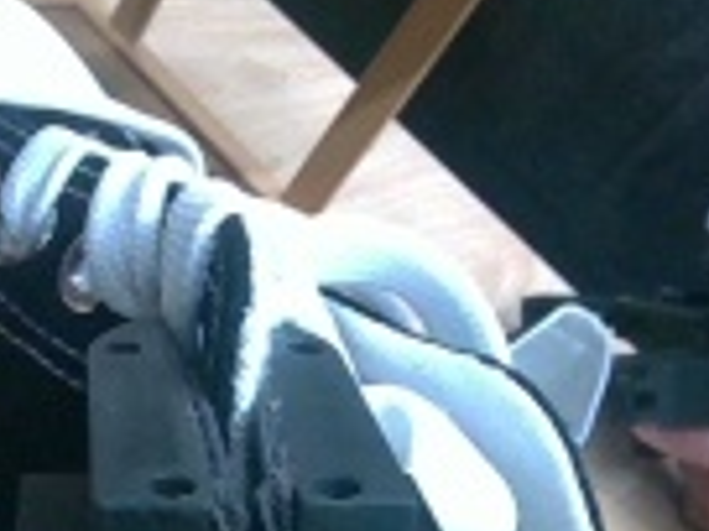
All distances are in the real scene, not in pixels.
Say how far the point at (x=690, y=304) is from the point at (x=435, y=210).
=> Approximately 15 cm.
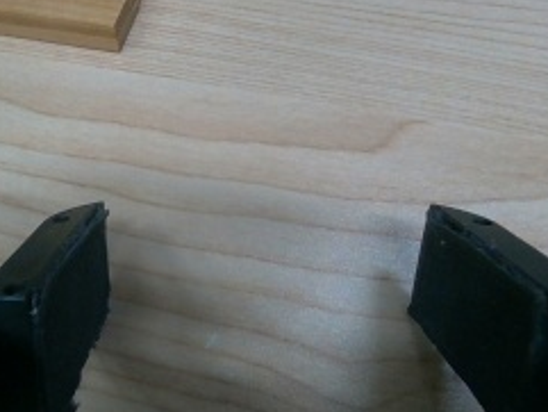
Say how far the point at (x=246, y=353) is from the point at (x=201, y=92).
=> Approximately 7 cm.
